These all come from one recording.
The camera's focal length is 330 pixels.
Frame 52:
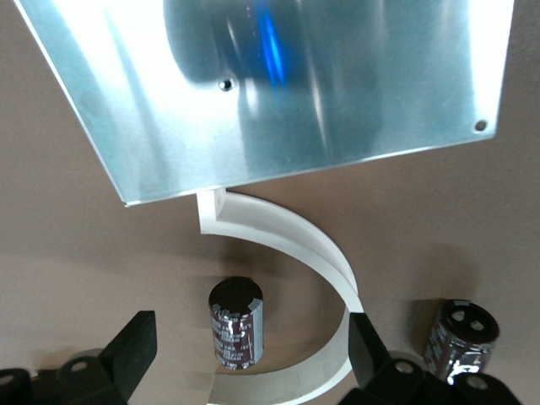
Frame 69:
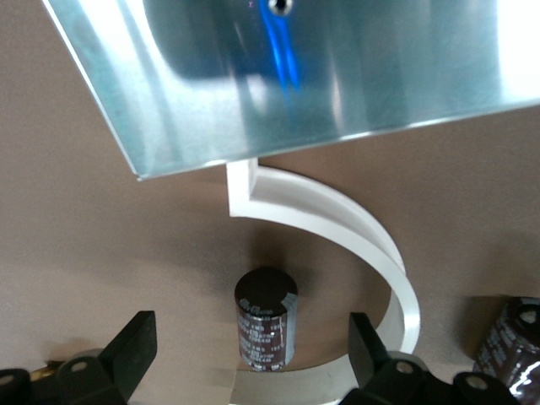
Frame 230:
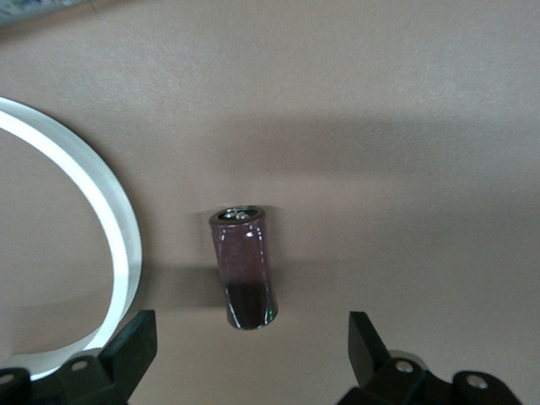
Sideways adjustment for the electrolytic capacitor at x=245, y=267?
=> Left by 3 millimetres
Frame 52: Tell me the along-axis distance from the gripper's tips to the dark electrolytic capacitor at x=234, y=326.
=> 7 millimetres
